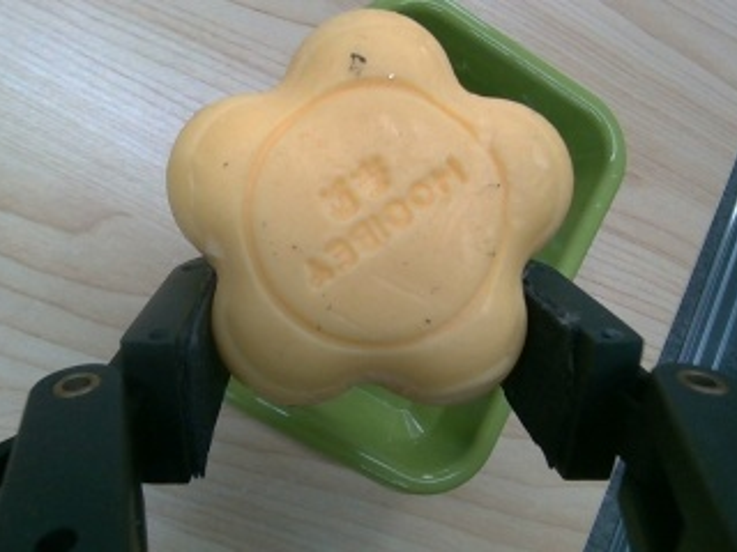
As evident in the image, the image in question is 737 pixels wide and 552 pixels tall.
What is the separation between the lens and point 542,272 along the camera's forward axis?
9.4 centimetres

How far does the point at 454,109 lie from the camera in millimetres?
74

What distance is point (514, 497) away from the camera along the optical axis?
18.4 centimetres

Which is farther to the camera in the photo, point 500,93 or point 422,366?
point 500,93

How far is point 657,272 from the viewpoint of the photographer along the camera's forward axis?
0.668 ft

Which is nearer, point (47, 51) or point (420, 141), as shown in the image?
point (420, 141)

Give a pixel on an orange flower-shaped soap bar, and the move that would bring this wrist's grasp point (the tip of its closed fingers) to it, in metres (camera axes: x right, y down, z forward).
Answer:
(369,208), offset (0.000, -0.016, -0.041)

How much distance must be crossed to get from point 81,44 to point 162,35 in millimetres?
26

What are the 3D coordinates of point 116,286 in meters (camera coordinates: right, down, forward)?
(-0.082, 0.003, 0.156)

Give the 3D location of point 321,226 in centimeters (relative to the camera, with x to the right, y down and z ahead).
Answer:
(-0.7, -0.7, 7.2)

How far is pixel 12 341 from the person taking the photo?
14.9 cm

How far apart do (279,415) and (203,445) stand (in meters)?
0.060

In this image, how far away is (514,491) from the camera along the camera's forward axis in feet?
0.604

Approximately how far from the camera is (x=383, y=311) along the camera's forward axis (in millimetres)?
74

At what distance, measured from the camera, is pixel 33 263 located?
0.495ft

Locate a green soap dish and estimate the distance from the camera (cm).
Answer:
[590,155], 16.4 cm

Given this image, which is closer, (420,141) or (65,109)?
(420,141)

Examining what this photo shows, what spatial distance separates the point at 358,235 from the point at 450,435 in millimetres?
103

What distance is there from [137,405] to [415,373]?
0.041m
